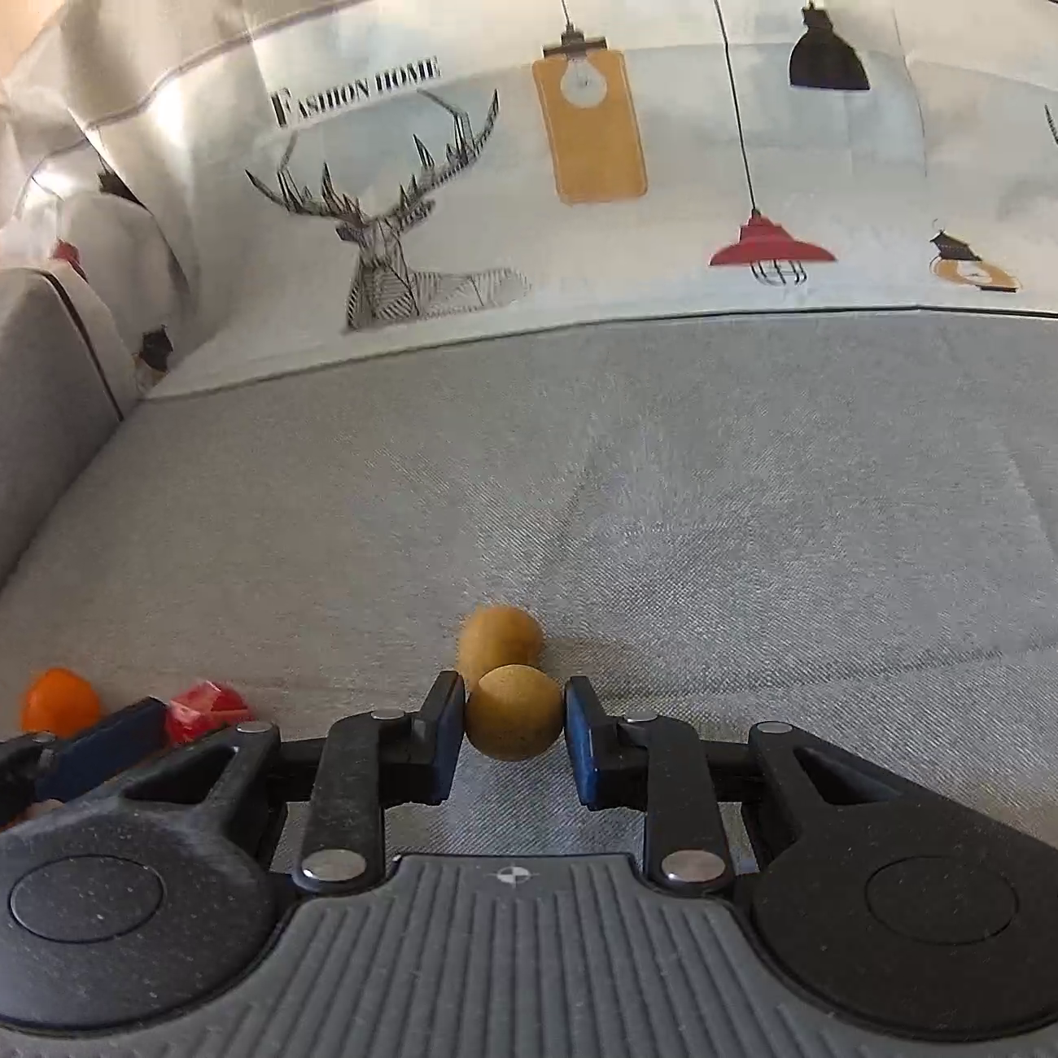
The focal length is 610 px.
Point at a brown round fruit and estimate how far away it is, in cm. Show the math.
Pixel: (513, 706)
Opposite edges: (514, 664), (514, 760)
Span in the image = 760 − 664 = 96 px
Physical span ≈ 2.2 cm
Depth = focal length × physical span ÷ span in the image = 610 × 2.2 ÷ 96 = 14.0 cm
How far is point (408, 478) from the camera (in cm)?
26.5
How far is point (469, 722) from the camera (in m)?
0.134
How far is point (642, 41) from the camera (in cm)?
28.7
